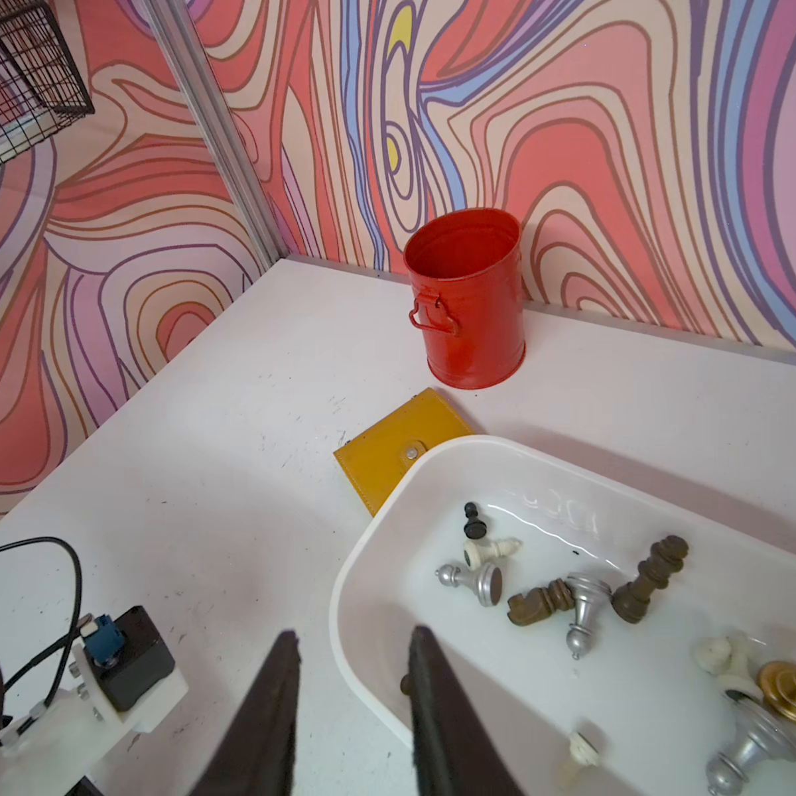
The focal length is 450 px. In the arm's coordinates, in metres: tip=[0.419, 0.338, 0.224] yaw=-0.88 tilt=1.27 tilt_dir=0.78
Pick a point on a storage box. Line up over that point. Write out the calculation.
Storage box: pixel (363, 551)
Where the gripper would land: (465, 793)
Gap right in the image ≈ -0.040 m
Gap up in the image ≈ 0.103 m
Image right, in the arm's axes = (cos(yaw), sin(yaw)) = (cos(-0.88), sin(-0.88)) = (0.637, -0.771)
Image up, in the arm's axes = (-sin(yaw), cos(yaw)) = (0.771, 0.637)
Move = gap right × image right + gap up × image up = -0.040 × (0.637, -0.771) + 0.103 × (0.771, 0.637) = (0.054, 0.096) m
New position = tip + move = (0.419, 0.338) + (0.054, 0.096) = (0.473, 0.434) m
Distance to move = √(0.054² + 0.096²) = 0.110 m
Lined up before the move (within 0.02 m)? 0.110 ≥ 0.02, so no
